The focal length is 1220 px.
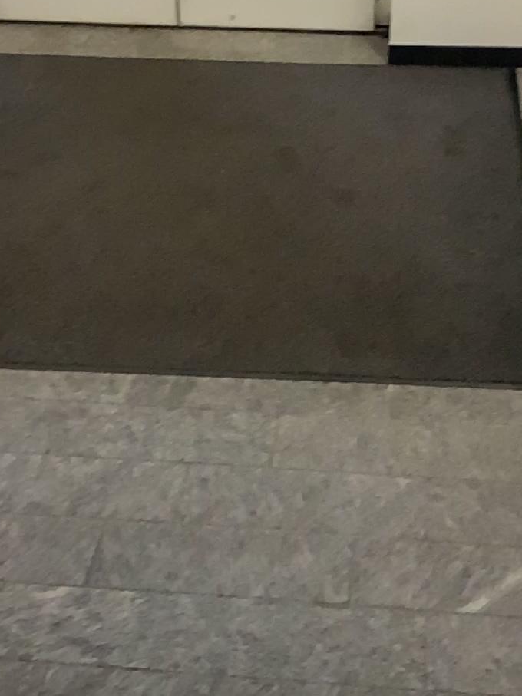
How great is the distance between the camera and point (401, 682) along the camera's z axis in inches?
104

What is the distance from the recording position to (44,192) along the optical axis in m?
4.19

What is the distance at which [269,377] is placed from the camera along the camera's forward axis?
134 inches

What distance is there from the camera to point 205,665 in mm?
2706

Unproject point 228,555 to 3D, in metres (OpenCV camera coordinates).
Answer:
(-0.07, 0.48, 2.94)

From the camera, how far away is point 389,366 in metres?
3.42

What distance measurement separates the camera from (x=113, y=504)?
10.1 ft

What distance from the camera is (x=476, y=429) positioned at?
127 inches

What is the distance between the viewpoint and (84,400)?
11.0 ft

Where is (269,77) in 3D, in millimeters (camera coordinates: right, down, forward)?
(28, -1071, 4793)

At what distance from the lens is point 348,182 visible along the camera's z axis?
4.16 meters
